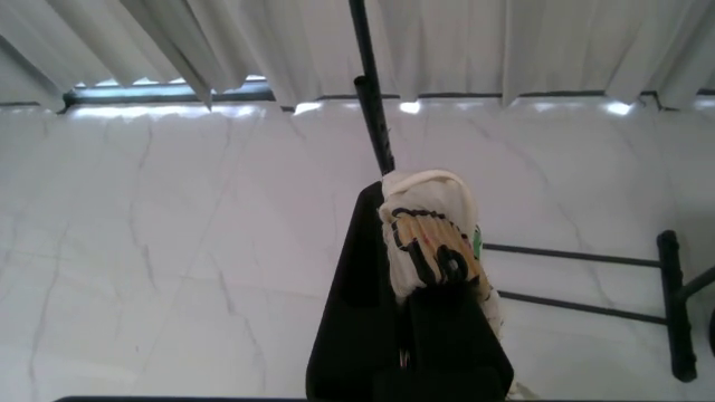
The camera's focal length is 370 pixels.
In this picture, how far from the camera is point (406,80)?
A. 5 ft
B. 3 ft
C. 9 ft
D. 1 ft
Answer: A
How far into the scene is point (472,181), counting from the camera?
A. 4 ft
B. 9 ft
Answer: A
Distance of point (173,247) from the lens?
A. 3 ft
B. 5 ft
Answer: B
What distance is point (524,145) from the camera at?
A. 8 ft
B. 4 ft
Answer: B
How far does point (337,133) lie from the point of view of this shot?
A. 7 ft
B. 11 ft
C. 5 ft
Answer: C
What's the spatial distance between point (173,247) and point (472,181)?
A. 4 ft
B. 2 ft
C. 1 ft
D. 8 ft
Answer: A
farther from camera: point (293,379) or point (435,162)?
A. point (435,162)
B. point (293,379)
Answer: A
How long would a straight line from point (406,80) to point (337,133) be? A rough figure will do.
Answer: 1 ft
